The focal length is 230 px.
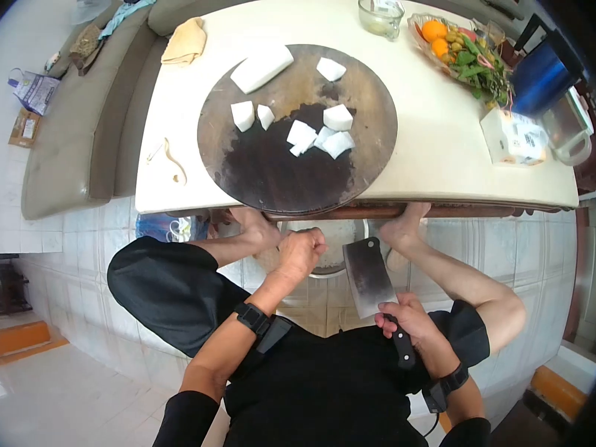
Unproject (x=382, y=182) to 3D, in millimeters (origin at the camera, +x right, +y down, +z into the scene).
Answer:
(129, -63, 329)

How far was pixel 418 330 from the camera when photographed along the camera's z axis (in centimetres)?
29.4

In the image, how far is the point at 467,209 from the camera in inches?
24.47

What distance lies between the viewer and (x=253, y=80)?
0.291 metres

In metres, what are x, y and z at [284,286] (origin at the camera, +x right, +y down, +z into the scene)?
(-0.022, 0.107, 0.377)

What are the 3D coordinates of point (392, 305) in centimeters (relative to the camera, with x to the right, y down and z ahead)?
(16.1, 13.4, 34.4)

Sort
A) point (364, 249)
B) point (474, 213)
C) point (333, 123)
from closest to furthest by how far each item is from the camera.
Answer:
1. point (333, 123)
2. point (364, 249)
3. point (474, 213)

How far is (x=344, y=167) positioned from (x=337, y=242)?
1.552ft

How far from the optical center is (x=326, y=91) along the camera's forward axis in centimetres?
30.8

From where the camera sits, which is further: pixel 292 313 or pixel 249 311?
pixel 292 313

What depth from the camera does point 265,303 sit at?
0.355 metres

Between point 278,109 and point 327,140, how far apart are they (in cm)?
9.2

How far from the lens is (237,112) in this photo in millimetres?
288

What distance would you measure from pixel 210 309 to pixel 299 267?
0.175 m

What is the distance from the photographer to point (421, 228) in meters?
0.736

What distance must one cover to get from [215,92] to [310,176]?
22.8 centimetres

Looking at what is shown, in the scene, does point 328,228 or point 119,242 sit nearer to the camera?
point 328,228

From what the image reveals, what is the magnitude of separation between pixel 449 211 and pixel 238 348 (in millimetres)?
716

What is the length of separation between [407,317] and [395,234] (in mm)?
305

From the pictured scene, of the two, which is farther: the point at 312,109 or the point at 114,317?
the point at 114,317

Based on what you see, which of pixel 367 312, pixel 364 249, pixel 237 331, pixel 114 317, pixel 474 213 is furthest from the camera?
pixel 114 317

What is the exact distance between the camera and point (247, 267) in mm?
811

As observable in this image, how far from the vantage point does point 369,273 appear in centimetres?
42.6
